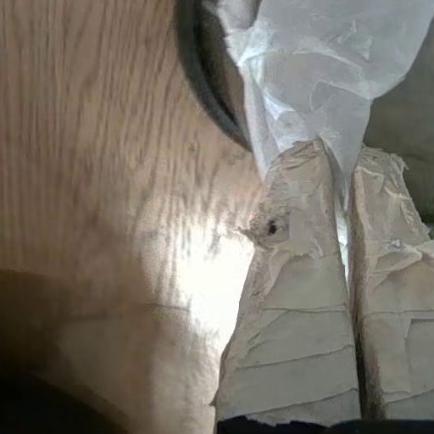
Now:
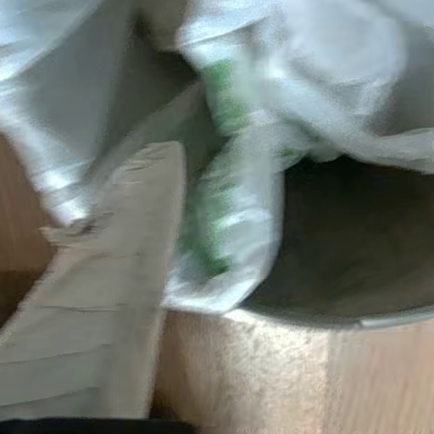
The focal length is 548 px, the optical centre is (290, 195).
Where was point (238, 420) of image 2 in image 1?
out of view
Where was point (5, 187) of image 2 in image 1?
[13, 186]
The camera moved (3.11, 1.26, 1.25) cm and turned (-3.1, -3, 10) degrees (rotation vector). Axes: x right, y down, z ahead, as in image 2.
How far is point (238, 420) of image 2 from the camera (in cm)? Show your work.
Match in image 1: out of view, so can't triangulate
Estimated depth ≈ 61.8 cm
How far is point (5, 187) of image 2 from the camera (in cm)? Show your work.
Match in image 1: (13, 186)
Lens distortion: small
Corrected for the turn = (13, 186) rotated by (3.1, 3, -10) degrees = (48, 202)
Parallax in x = 48 - 5 = 43 px
Pixels from centre = 48 - 290 = -242 px
Depth = (focal length × move right - pixels from centre × move ahead) / parallax = (548 × 3.11 - (-242) × 1.25) / 43 = (1704.28 - (-302.5)) / 43 = 2006.78 / 43 = 46.7 cm
